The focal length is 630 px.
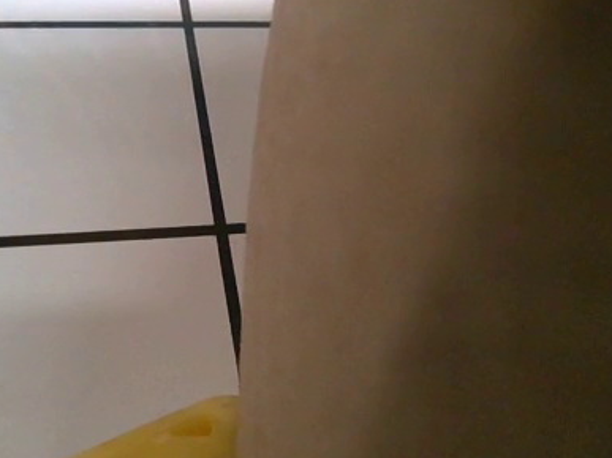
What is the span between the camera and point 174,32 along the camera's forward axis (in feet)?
0.804

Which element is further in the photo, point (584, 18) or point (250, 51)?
point (250, 51)

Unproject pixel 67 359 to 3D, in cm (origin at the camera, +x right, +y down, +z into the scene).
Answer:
(-6.4, 3.5, 16.4)

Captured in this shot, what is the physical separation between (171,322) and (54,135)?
80mm

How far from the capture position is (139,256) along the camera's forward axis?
186 millimetres

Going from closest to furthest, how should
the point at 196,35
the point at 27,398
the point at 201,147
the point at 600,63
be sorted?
the point at 600,63, the point at 27,398, the point at 201,147, the point at 196,35

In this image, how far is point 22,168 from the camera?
195mm

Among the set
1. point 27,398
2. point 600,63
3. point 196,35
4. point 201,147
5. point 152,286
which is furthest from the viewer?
point 196,35

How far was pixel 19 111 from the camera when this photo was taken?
0.679 feet

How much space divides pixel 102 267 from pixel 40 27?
112mm

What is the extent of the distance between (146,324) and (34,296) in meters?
0.033

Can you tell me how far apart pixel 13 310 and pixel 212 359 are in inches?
2.26

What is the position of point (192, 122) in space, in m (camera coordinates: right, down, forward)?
(-0.041, -0.038, 0.220)

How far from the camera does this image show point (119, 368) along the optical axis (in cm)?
16.6

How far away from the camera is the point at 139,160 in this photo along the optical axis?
0.206 meters

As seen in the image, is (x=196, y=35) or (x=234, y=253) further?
(x=196, y=35)

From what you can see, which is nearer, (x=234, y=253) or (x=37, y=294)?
(x=37, y=294)

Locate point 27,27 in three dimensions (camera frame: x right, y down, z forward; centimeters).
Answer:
(-10.8, -7.9, 23.0)

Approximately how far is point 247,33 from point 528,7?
0.219m

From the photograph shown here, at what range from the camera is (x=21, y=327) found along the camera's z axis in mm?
166

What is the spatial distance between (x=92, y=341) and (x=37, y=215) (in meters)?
0.046

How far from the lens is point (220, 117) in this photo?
0.224 m

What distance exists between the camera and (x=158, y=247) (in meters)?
0.189
